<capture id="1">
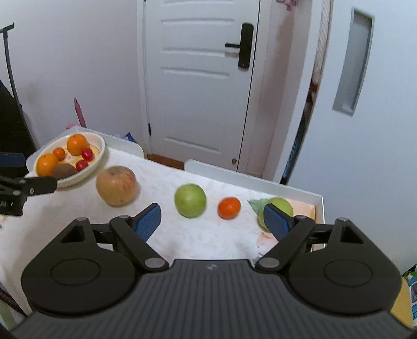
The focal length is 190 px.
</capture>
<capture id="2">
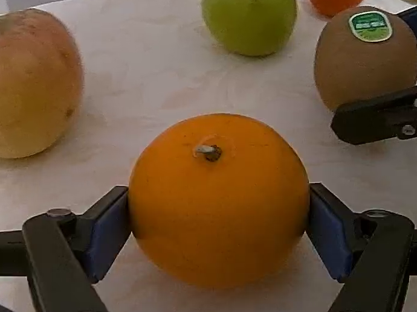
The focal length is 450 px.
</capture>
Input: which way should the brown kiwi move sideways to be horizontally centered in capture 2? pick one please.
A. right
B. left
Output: B
